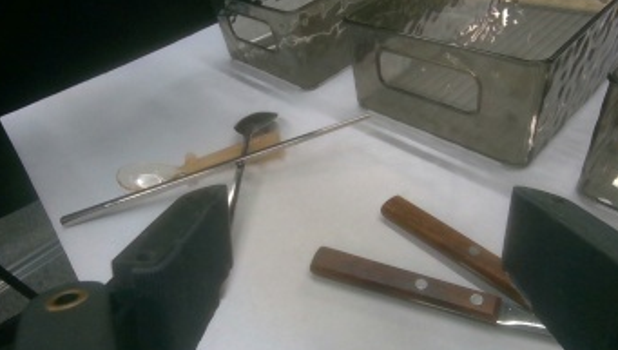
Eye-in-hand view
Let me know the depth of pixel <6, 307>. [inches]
44.1 inches

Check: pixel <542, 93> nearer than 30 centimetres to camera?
Yes

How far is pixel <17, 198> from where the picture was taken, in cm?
130.8 centimetres

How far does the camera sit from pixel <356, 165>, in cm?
28.6 centimetres

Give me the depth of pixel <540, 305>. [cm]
8.4 centimetres

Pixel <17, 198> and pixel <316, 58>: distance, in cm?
134.2 centimetres

